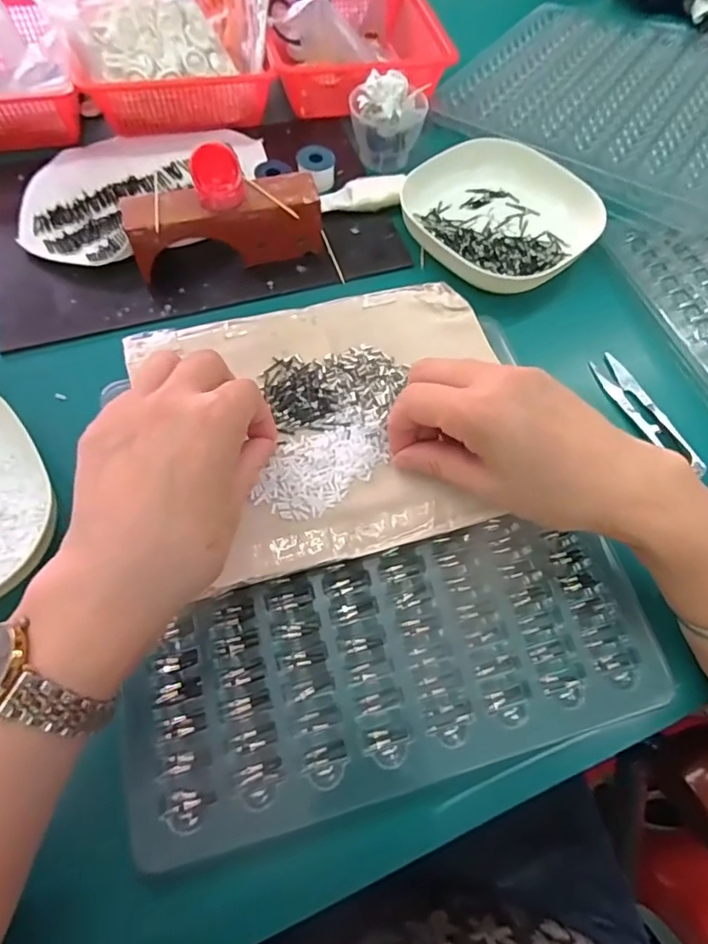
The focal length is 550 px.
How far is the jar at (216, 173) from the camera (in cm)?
36.3
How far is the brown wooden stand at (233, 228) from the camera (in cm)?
39.8
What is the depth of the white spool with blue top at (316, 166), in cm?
45.1
